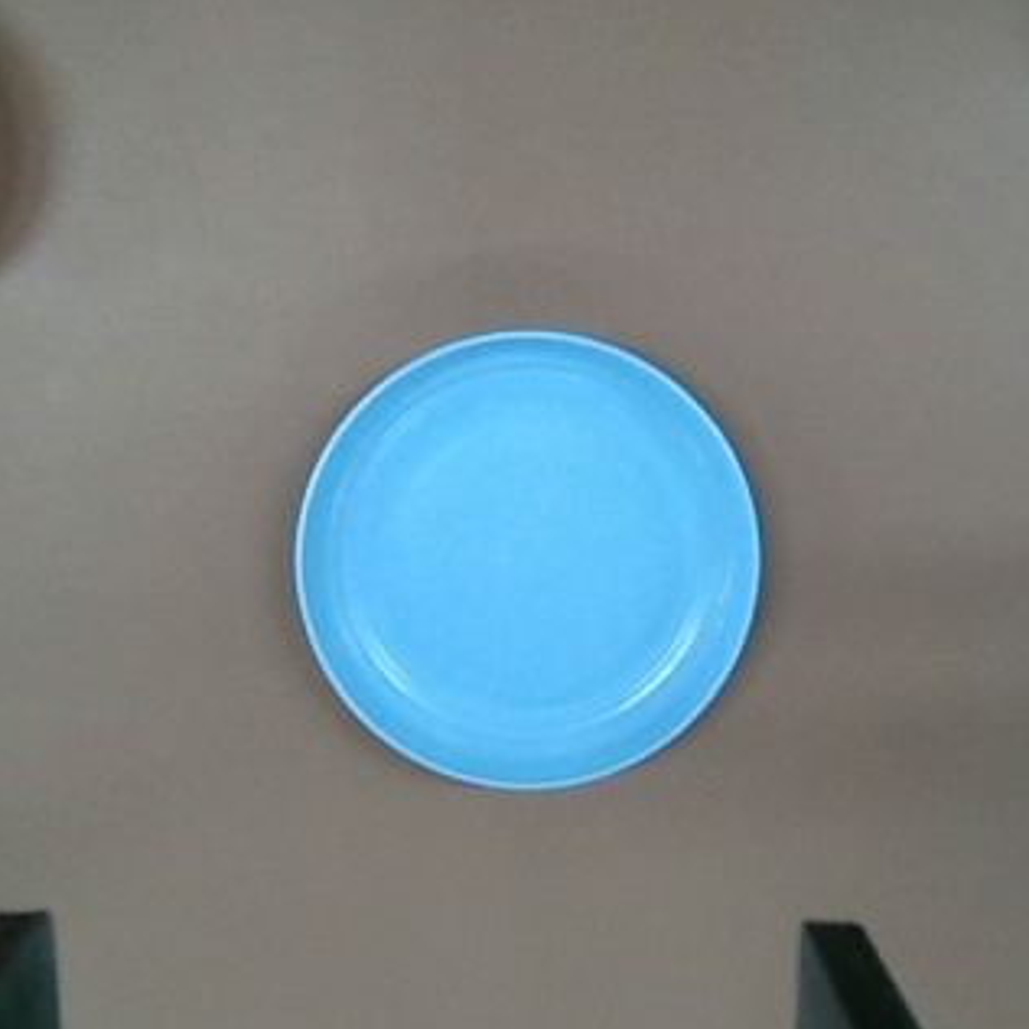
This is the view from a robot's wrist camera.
Edge to edge, the blue plate spans 7.9 inches.
